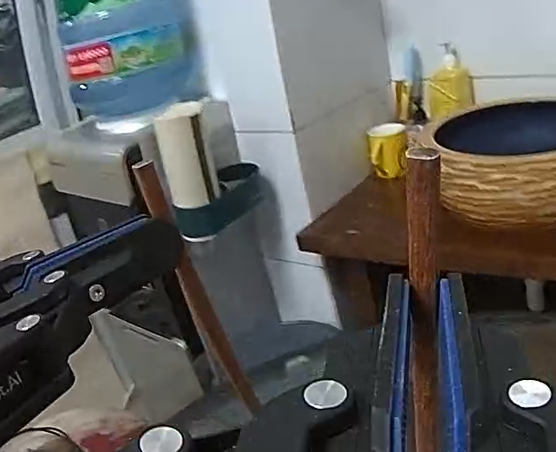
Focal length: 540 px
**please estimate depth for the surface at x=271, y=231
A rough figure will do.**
The camera is 119 centimeters from the surface at x=271, y=231.

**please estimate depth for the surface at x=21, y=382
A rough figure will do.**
The camera is 11 centimeters from the surface at x=21, y=382.

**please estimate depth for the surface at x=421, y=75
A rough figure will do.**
The camera is 121 centimeters from the surface at x=421, y=75.

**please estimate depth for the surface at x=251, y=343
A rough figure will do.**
The camera is 121 centimeters from the surface at x=251, y=343.

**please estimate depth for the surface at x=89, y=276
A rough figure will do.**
The camera is 15 centimeters from the surface at x=89, y=276.

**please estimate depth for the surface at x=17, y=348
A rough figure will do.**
The camera is 11 centimeters from the surface at x=17, y=348.

